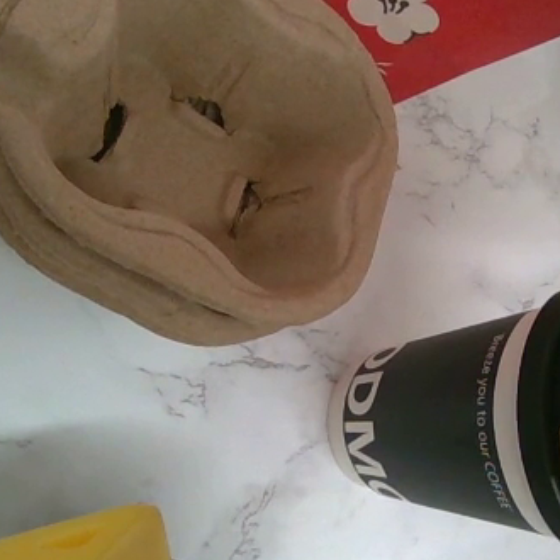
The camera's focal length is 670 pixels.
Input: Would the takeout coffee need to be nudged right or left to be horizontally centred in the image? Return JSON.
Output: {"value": "left"}
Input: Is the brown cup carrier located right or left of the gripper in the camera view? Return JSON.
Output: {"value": "left"}
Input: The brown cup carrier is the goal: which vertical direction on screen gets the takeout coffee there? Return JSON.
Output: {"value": "up"}
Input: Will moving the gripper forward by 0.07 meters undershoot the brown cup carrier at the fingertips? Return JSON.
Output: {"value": true}
